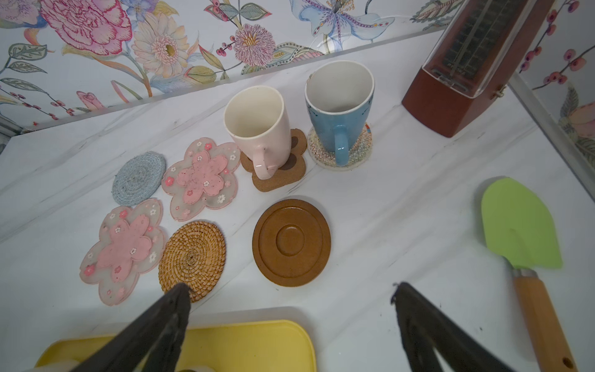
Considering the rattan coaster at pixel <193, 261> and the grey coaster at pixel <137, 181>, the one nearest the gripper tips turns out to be the rattan coaster.
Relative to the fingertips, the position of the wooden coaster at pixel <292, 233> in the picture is higher.
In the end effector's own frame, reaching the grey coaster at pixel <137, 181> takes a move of 284 mm left, 100 mm down and 290 mm forward.
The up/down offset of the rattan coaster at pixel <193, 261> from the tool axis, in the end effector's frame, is 157 mm down.
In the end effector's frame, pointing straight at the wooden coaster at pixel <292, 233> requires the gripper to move down.
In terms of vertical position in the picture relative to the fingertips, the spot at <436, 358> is further down.
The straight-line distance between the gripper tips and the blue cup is 258 mm.
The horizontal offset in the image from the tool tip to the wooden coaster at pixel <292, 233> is 6 mm right.
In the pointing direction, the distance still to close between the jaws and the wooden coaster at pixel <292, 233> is 165 mm.
